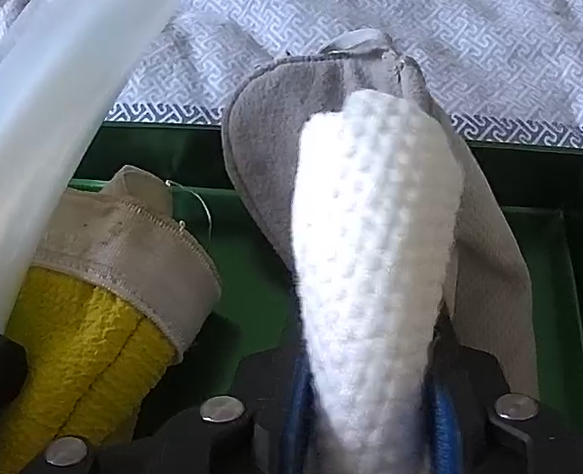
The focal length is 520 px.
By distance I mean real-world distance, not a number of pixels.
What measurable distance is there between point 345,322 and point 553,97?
0.164 metres

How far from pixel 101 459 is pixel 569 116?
205 mm

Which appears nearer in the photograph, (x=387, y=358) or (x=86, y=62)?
(x=387, y=358)

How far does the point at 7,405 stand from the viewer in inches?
4.38

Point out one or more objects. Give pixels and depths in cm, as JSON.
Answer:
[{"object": "white waffle cloth", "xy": [372, 241], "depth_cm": 9.5}, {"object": "light grey cloth", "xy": [271, 139], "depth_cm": 15.3}]

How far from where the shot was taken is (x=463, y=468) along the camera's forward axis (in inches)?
2.87

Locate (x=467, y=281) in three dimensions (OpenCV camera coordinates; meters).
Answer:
(0.041, 0.011, 0.122)

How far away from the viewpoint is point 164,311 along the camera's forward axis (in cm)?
12.2

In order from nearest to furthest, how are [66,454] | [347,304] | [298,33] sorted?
[66,454] < [347,304] < [298,33]

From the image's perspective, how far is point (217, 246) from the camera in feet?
0.573

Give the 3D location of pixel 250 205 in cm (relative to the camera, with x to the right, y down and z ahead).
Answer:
(-1.2, -0.9, 15.5)

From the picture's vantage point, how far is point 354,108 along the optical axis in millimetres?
103

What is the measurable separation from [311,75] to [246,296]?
0.070 metres

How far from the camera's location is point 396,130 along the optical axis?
9.9cm

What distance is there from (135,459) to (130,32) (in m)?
0.123

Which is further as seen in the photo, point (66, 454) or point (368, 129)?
point (368, 129)

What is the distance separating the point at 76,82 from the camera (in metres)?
0.149

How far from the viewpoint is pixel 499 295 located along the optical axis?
0.123 meters
